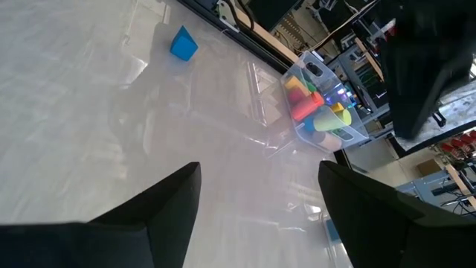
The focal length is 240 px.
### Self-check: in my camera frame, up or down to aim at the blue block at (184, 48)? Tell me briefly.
Go up to aim at the blue block at (184, 48).

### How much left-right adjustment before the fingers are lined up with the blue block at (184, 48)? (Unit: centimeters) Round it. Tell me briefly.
Best guess: 8 cm to the left.

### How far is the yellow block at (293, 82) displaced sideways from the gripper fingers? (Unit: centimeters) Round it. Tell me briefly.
About 11 cm to the right, I think.

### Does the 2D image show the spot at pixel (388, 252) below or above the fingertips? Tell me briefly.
The spot at pixel (388, 252) appears below the fingertips in the 2D image.

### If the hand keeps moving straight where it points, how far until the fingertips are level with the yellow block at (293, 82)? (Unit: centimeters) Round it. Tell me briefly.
43 cm forward.

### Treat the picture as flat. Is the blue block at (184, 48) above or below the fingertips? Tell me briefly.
In the picture, the blue block at (184, 48) is above the fingertips.

